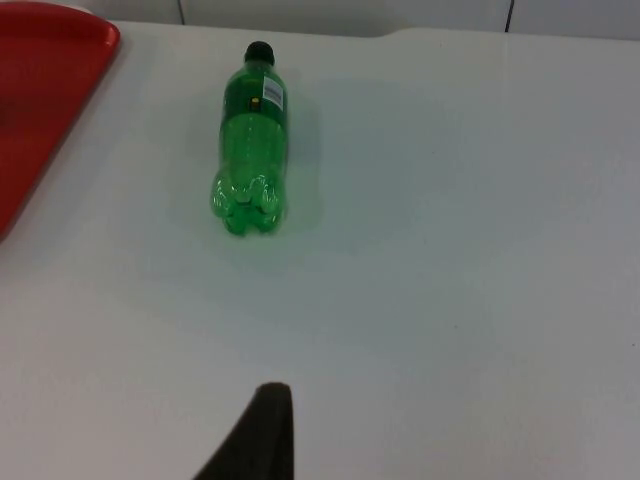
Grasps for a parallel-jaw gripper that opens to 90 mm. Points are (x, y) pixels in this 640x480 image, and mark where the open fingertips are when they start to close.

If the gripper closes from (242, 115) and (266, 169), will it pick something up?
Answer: No

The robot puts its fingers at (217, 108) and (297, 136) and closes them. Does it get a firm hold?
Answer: Yes

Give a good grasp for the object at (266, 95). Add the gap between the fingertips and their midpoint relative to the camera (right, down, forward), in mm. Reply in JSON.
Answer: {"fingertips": [[210, 144], [298, 142]], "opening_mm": 80, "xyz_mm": [-59, -104, 555]}

